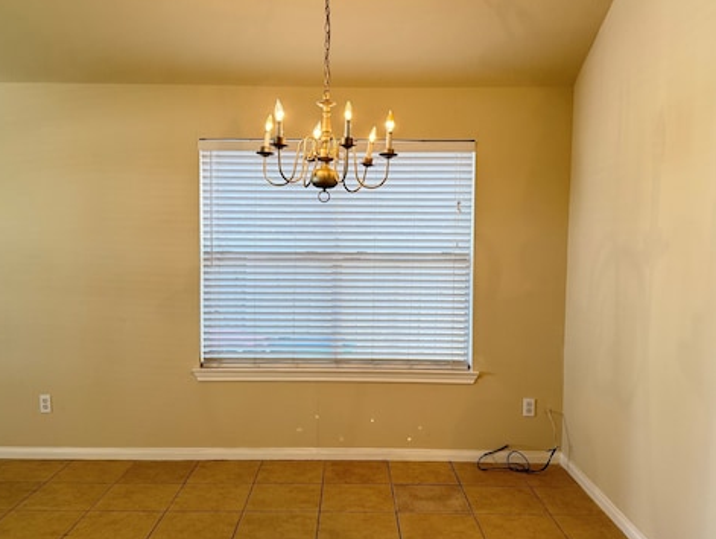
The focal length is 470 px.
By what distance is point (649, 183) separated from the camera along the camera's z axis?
7.29 feet

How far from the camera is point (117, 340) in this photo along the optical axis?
10.0 feet

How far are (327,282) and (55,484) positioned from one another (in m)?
2.06

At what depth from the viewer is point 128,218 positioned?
3.03 metres

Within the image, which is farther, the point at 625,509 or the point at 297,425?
the point at 297,425

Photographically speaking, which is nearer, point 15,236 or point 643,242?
point 643,242

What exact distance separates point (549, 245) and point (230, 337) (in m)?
2.20

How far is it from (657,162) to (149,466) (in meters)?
3.36

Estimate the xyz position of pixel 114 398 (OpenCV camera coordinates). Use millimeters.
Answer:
(-1634, 861, 3072)

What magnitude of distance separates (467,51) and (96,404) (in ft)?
10.7

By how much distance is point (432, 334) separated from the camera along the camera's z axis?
317 cm

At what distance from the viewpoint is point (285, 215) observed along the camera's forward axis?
310cm

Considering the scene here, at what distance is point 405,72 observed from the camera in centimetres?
293

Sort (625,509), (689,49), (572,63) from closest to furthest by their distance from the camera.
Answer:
1. (689,49)
2. (625,509)
3. (572,63)

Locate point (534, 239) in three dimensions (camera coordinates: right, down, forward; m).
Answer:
(1.15, -0.19, 3.09)

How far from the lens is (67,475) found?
2856 millimetres

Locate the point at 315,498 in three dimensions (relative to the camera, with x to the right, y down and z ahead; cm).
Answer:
(-24, 130, 263)

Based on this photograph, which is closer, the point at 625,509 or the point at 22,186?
the point at 625,509

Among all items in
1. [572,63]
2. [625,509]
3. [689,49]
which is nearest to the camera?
[689,49]

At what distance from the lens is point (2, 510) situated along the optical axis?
2.45 meters

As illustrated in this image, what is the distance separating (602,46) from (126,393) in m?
3.60

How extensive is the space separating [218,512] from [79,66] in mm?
2765

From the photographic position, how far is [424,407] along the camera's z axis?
3117 millimetres
